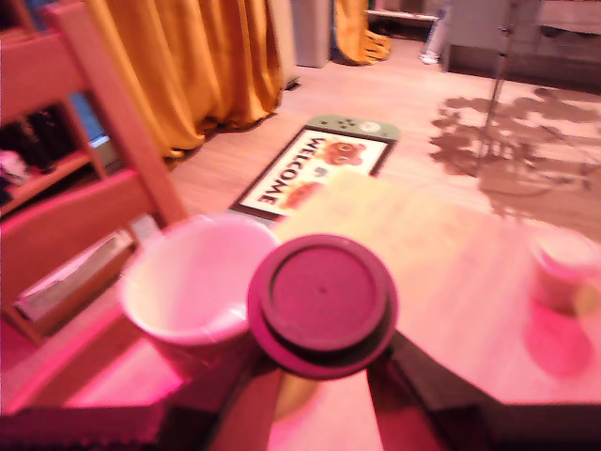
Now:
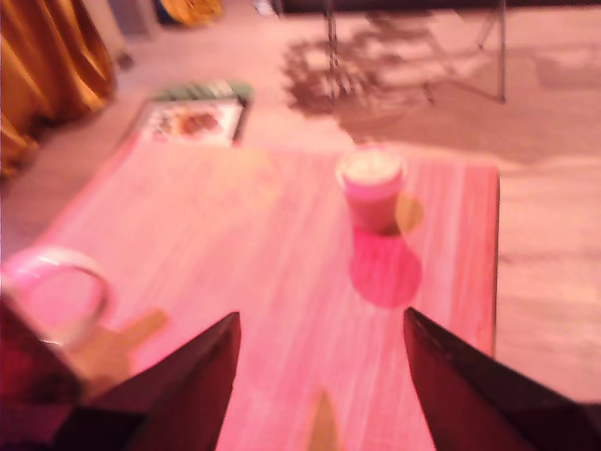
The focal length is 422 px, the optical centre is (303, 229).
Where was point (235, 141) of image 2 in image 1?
[371, 175]
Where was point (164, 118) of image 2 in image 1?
[313, 141]
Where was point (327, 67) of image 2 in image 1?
[480, 126]
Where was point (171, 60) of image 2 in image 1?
[331, 90]
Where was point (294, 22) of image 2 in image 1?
[455, 75]
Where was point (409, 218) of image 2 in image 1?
[589, 305]
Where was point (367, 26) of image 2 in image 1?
[531, 95]
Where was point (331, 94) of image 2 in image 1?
[477, 152]
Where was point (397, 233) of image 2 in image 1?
[573, 315]
